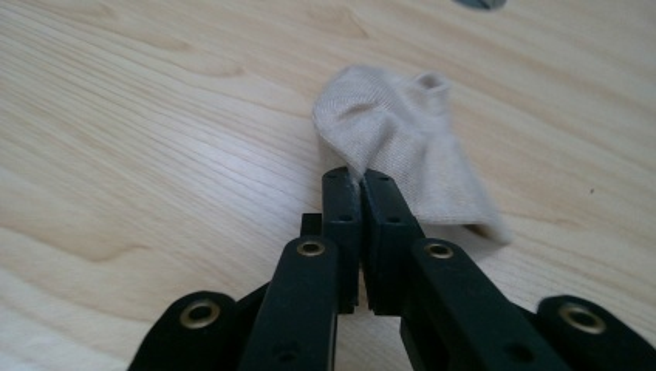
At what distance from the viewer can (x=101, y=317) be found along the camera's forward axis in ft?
0.379

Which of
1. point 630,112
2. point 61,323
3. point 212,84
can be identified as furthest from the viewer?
point 630,112

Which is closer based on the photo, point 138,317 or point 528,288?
point 138,317

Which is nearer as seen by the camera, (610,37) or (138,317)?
(138,317)

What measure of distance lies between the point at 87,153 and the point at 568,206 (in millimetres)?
219

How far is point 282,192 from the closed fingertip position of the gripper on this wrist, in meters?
0.043

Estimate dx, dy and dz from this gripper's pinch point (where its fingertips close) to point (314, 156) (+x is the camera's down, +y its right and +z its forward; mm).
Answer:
(-19, -15, 42)

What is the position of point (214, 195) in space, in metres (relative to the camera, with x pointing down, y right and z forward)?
(0.004, -0.047, 0.141)

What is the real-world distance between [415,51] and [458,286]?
167 millimetres

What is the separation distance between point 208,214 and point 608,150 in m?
0.205

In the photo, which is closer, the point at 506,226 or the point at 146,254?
the point at 146,254

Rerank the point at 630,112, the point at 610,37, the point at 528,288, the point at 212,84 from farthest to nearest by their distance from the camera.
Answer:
the point at 610,37 → the point at 630,112 → the point at 212,84 → the point at 528,288

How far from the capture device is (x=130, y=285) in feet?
0.398

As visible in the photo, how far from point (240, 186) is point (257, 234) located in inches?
0.90

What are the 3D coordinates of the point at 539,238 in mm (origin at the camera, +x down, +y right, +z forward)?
(24, 95, 149)

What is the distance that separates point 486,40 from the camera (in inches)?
8.16

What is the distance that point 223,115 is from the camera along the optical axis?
6.27 inches

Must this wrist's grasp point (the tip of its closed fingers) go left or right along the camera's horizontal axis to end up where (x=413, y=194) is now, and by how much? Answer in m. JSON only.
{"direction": "right", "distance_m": 0.024}

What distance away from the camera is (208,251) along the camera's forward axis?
0.426 ft

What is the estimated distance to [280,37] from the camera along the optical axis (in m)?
0.187

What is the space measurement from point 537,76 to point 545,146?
0.052m

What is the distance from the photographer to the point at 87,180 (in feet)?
0.450

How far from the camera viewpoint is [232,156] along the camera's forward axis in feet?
0.492

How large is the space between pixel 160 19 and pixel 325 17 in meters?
0.092

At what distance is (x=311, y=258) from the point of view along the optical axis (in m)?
0.067

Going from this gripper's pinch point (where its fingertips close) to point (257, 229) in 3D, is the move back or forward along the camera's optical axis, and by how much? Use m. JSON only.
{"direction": "forward", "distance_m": 0.024}

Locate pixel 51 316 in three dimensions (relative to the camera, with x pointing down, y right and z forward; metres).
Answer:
(0.045, -0.094, 0.114)
